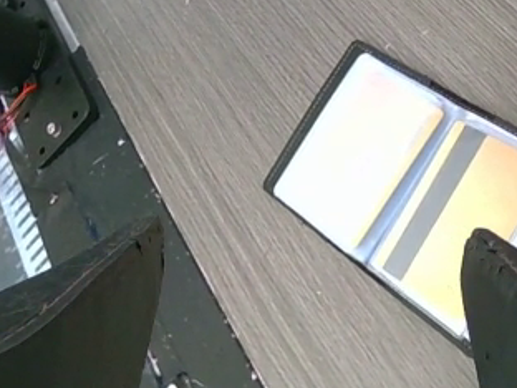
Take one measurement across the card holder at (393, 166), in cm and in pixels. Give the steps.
Actual size ~ 10.0 cm
Edge pixels: (367, 271), (478, 110)
Size in pixels = sqrt((478 - 367)**2 + (271 - 110)**2) = 196 px
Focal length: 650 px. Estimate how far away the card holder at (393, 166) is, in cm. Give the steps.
Depth = focal length * actual size / size in pixels = 650 * 10.0 / 196 = 33.2 cm
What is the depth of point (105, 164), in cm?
46.1
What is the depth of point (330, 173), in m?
0.360
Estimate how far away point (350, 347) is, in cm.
33.8
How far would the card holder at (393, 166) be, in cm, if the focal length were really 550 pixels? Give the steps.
Depth = focal length * actual size / size in pixels = 550 * 10.0 / 196 = 28.1 cm
